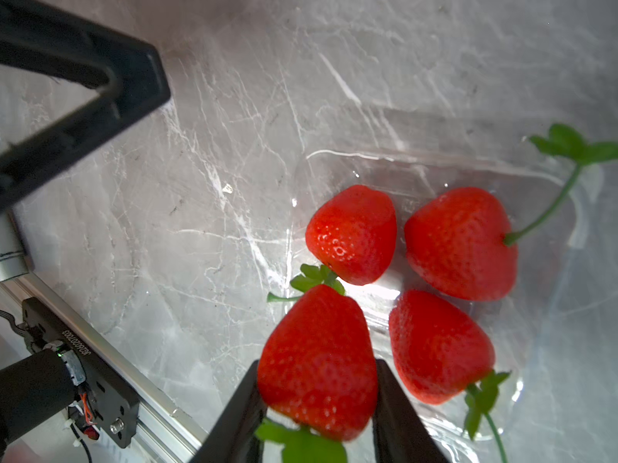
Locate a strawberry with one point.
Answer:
(316, 337)

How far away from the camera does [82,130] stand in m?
0.076

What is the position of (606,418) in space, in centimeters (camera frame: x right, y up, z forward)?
(12.5, -7.4, 10.5)

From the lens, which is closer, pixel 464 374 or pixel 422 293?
pixel 464 374

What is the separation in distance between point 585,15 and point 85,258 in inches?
14.70

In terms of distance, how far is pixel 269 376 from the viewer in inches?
2.96

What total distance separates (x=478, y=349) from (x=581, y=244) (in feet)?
0.191

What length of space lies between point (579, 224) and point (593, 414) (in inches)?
3.06

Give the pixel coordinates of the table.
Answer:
(197,141)

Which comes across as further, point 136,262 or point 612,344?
point 136,262

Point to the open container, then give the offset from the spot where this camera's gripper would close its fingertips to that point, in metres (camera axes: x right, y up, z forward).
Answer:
(358, 155), offset (0.020, 0.085, 0.035)

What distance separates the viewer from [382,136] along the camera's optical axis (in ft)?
0.405

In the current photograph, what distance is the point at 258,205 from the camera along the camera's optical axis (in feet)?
0.535

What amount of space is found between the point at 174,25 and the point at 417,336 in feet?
0.707

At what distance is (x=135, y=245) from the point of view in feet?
0.737

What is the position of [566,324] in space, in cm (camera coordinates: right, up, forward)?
(10.9, -3.7, 10.5)

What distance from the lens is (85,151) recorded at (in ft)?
0.253

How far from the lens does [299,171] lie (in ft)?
0.480

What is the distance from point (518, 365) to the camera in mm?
116

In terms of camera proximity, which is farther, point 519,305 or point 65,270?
point 65,270
